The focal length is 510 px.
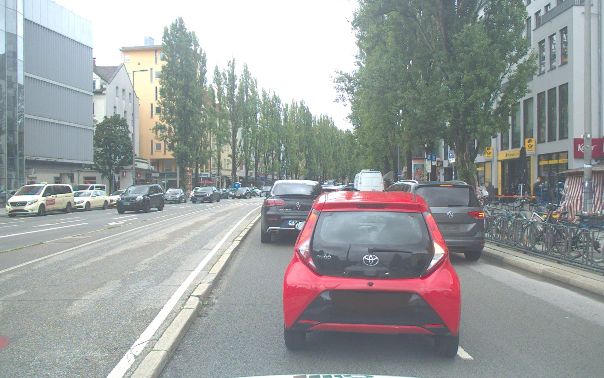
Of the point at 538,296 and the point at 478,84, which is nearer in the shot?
the point at 538,296

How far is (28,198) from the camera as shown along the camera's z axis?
29850mm

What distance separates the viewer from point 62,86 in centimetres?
5582

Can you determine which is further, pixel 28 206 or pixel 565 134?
pixel 565 134

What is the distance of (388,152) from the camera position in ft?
175

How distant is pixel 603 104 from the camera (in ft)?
107

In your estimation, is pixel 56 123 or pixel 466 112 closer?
pixel 466 112

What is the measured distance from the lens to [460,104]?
27285 millimetres

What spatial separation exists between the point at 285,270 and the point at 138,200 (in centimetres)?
2331

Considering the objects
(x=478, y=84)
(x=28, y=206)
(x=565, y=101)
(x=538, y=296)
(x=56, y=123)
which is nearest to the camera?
(x=538, y=296)

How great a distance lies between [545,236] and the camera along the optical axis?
1104 centimetres

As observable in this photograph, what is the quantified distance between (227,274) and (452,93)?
23818mm

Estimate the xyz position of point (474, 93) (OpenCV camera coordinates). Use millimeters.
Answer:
(8609, -4539, 26073)

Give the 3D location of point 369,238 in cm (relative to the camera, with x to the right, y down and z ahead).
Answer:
(65, 53, 532)

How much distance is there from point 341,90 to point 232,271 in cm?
2445

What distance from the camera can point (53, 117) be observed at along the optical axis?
54.4 meters

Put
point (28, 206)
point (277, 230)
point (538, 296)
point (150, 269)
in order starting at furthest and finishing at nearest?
point (28, 206), point (277, 230), point (150, 269), point (538, 296)

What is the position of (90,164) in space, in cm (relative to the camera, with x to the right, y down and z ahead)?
(-2599, -242, 6093)

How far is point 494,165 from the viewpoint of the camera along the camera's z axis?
45417 mm

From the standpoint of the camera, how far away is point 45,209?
30487 millimetres

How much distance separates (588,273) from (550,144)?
30442 mm

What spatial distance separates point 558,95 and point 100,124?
61.8 meters

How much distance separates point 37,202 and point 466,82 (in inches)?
991
